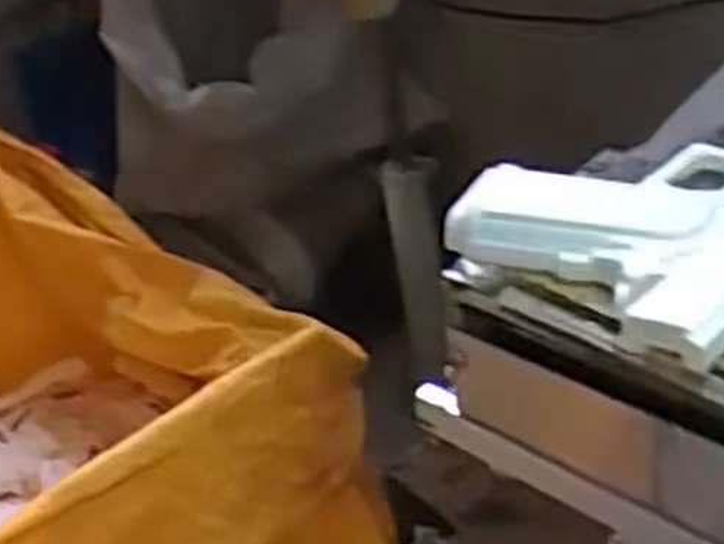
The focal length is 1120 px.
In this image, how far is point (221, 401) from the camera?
619 mm

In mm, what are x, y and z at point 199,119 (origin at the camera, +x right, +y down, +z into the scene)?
(-212, -199, 1435)

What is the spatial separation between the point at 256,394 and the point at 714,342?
0.344 metres

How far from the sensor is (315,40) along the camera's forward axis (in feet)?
4.681

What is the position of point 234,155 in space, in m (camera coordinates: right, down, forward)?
(-0.169, -0.154, 1.467)

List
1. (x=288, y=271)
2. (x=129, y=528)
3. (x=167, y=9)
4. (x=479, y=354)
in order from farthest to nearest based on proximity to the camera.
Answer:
(x=288, y=271)
(x=167, y=9)
(x=129, y=528)
(x=479, y=354)

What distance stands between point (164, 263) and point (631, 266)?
1.922 feet

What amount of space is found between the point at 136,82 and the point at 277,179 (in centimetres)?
23.3

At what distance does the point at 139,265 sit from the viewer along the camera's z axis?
2.922 ft

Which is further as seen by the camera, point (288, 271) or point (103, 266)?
point (288, 271)

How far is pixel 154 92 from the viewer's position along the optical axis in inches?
55.80

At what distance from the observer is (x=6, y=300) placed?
945 millimetres

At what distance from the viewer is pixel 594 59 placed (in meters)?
1.363

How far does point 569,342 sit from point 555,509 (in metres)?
0.828

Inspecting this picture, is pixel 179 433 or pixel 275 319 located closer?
pixel 179 433

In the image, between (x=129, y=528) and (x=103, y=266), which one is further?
(x=103, y=266)

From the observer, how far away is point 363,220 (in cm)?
154.9

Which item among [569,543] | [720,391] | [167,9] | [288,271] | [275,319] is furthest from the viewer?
[288,271]

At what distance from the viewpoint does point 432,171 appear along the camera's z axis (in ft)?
4.527

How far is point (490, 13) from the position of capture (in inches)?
52.69

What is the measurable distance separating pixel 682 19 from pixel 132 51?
656 mm

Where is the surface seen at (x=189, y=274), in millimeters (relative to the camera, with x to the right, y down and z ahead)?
(-138, 2, 883)

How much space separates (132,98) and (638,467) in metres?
1.140
